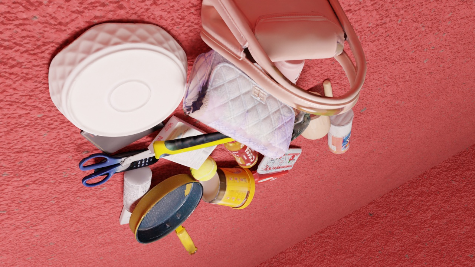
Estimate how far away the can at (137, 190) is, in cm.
77.8
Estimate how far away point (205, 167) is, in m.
0.791
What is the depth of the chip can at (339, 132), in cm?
99.9
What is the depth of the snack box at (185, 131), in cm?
72.4
